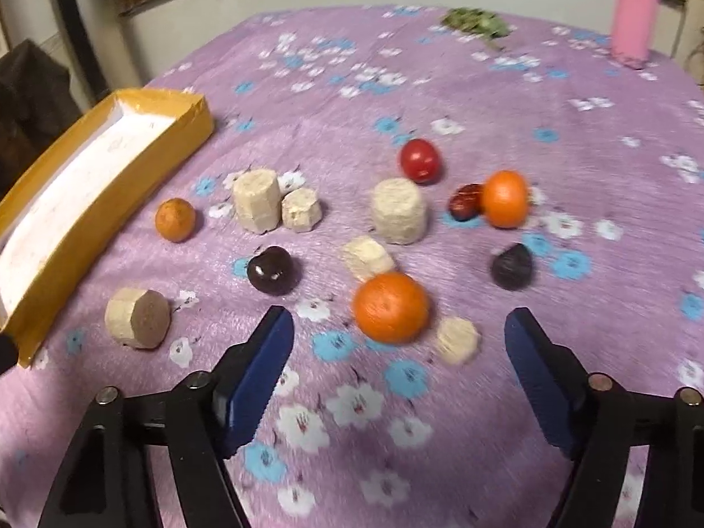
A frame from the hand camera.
1. Of the pink bottle @ (630, 14) and the mandarin @ (390, 307), is the pink bottle @ (630, 14) the one that isn't nearer the camera? Answer in JSON.
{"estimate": "yes"}
2. If the pink bottle @ (630, 14) and the mandarin @ (390, 307) were lined up directly in front of the lens without changing how far each is from it, which would stay fully visible, the pink bottle @ (630, 14) or the mandarin @ (390, 307)? Answer in JSON.
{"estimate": "the mandarin"}
